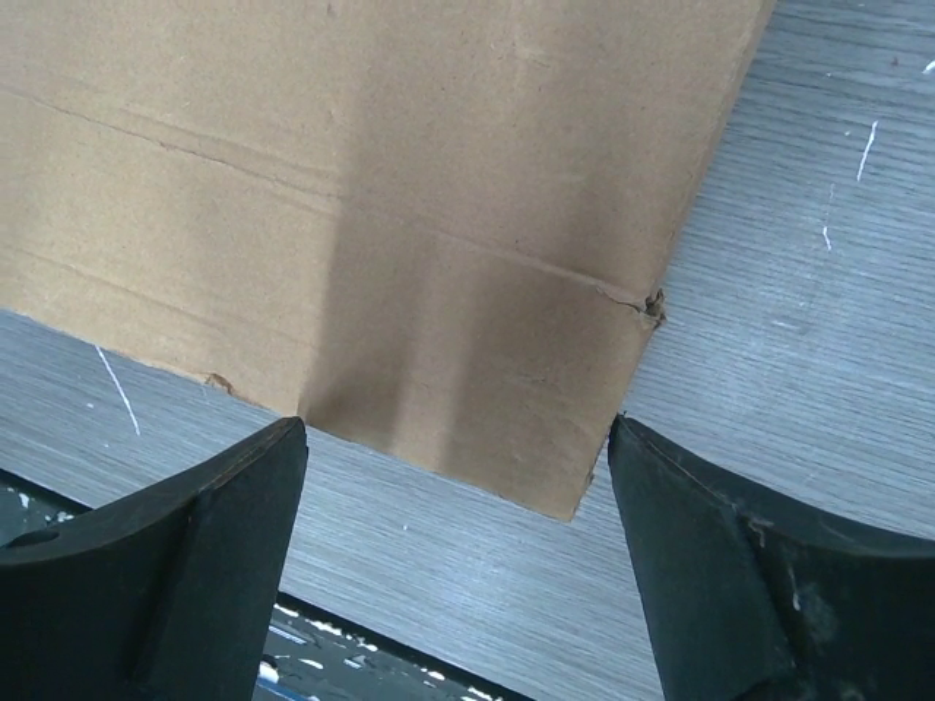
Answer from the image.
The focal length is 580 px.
Quick sanity check: is the cardboard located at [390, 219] closer than 40 millimeters to the end effector tips?
A: No
B: Yes
A

